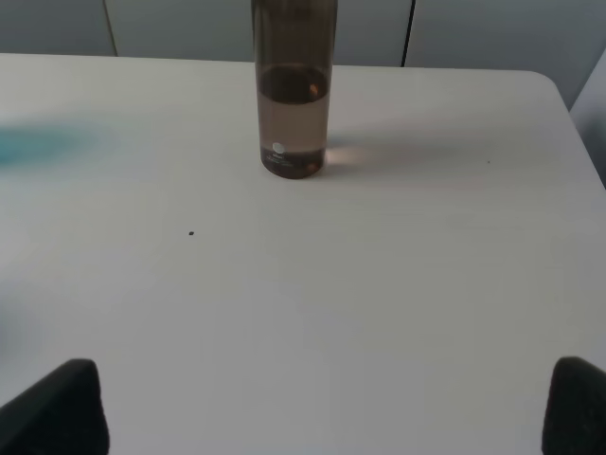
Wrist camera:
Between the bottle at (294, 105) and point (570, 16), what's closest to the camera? The bottle at (294, 105)
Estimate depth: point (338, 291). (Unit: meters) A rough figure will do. Approximately 0.43 meters
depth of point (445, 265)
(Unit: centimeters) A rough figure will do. Approximately 46 centimeters
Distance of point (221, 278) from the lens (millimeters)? Approximately 439 millimeters
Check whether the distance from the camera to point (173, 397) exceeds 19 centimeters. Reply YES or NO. YES
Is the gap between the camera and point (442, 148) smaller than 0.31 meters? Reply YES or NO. NO
